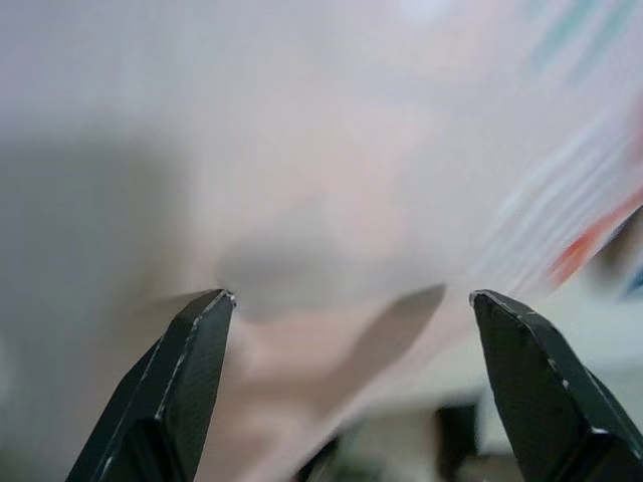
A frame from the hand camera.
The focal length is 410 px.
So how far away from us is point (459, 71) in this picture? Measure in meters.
approx. 0.085 m
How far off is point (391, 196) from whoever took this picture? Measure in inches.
approx. 4.0 in
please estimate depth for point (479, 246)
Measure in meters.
approx. 0.123 m
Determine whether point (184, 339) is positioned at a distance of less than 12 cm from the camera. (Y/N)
Y
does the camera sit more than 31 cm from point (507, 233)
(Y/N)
N
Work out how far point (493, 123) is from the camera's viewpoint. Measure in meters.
approx. 0.099 m
